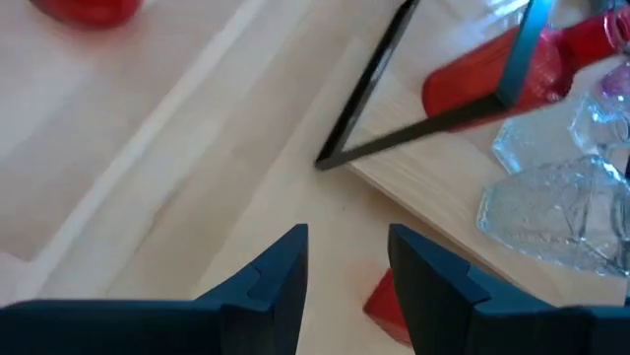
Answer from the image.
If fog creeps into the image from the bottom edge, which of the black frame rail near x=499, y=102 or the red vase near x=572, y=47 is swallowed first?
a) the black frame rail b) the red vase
a
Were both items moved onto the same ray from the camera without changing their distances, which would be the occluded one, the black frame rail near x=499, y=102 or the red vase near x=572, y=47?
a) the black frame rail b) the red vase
b
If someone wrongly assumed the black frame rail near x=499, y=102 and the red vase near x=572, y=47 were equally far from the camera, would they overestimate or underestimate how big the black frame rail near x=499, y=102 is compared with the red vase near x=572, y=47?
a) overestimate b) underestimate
a
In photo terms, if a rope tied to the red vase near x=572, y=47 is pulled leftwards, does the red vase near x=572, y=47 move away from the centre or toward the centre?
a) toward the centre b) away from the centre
a
